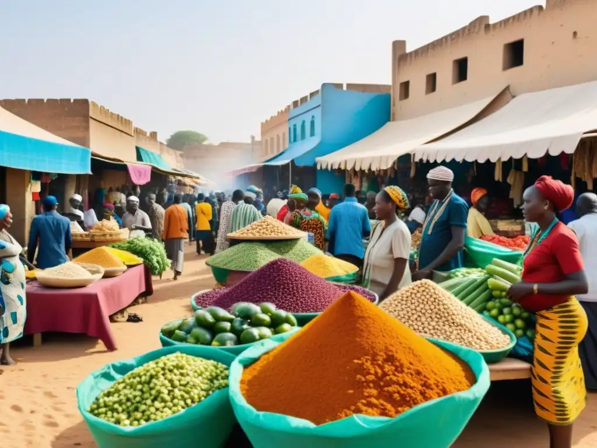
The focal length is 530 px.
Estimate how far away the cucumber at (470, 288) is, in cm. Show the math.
Opposite edges: (458, 298), (488, 276)
Physical size ≈ 24.5 cm
Size in the image = √((488 - 458)² + (298 - 276)²) = 37 px
Depth = focal length × physical size / size in the image = 530 × 24.5 / 37 = 350.9 cm
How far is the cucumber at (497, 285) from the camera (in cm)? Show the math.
Opposite edges: (487, 280), (509, 286)
Physical size ≈ 14.8 cm
Size in the image = √((509 - 487)² + (286 - 280)²) = 23 px
Depth = focal length × physical size / size in the image = 530 × 14.8 / 23 = 341.0 cm
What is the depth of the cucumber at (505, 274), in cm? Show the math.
Opposite edges: (485, 267), (520, 280)
Physical size ≈ 24.4 cm
Size in the image = √((520 - 485)² + (280 - 267)²) = 37 px
Depth = focal length × physical size / size in the image = 530 × 24.4 / 37 = 349.5 cm
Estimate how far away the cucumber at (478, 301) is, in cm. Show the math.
Opposite edges: (491, 291), (473, 309)
Physical size ≈ 16.5 cm
Size in the image = √((491 - 473)² + (309 - 291)²) = 25 px
Depth = focal length × physical size / size in the image = 530 × 16.5 / 25 = 349.8 cm
